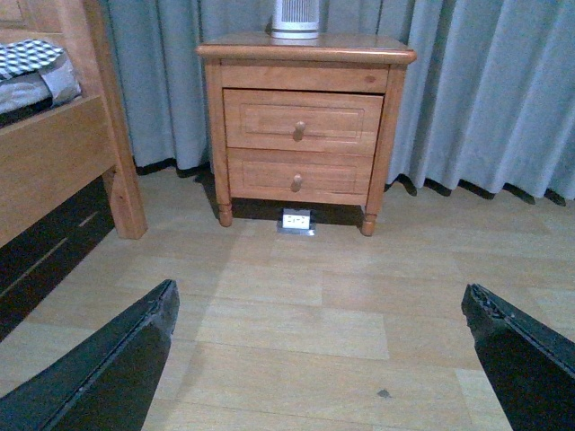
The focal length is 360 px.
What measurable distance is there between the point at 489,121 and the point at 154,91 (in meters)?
1.083

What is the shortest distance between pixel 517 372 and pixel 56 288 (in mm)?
983

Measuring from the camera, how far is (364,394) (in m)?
0.628

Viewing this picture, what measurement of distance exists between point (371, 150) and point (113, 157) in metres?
0.617

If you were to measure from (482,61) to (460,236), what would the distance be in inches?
19.55

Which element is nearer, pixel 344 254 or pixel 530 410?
pixel 530 410

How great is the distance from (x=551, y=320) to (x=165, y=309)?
946 mm

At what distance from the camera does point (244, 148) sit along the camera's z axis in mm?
910

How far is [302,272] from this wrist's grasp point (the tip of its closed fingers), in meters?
0.818

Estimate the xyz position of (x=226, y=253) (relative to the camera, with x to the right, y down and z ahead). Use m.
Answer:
(-0.164, 0.090, 0.976)

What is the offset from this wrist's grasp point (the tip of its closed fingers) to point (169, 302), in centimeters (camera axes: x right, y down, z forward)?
(-4.0, 0.0, -0.8)

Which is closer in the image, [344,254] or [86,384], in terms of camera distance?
[86,384]

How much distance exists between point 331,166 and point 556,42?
2.285 feet

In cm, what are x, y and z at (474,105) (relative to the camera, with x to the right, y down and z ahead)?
(55.4, -34.1, 105.1)

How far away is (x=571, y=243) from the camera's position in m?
1.032

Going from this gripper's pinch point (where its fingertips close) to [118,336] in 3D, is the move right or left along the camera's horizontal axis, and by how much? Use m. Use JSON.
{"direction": "left", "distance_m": 0.044}

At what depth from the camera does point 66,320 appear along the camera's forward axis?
0.762 m

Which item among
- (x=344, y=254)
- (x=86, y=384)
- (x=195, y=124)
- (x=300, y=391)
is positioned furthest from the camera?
(x=195, y=124)

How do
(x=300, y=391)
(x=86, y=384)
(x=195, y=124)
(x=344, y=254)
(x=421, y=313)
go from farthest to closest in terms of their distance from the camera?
(x=195, y=124), (x=344, y=254), (x=421, y=313), (x=300, y=391), (x=86, y=384)

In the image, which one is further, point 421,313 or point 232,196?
point 232,196

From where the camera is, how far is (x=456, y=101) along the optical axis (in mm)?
1085

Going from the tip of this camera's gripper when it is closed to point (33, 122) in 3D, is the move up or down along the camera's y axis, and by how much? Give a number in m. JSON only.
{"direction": "up", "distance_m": 0.193}

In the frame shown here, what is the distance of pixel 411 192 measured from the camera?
129.5 centimetres

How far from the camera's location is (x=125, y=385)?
75 mm

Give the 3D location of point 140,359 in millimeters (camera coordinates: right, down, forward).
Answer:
(-33, 31, 80)

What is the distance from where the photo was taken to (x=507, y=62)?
1.017 metres

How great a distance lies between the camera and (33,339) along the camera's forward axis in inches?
28.01
